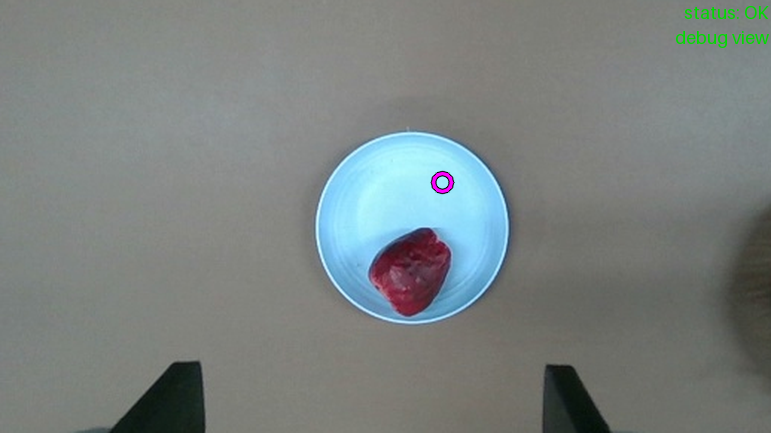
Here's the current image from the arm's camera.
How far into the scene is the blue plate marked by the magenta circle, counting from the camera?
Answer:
61.4 centimeters
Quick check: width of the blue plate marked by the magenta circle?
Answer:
19.9 centimeters
